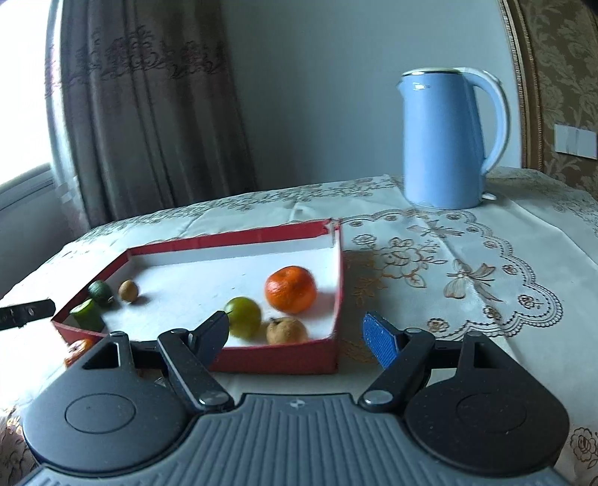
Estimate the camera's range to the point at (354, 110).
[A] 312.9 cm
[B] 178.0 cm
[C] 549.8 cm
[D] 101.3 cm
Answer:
D
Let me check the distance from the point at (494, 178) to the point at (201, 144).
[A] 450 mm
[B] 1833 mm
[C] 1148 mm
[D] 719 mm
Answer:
C
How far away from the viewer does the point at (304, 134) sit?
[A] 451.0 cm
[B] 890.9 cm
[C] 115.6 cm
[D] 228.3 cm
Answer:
C
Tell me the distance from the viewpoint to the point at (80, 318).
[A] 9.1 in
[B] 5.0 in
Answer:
A
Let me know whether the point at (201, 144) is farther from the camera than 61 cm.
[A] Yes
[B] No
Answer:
A
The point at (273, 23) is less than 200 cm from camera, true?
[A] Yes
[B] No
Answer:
A
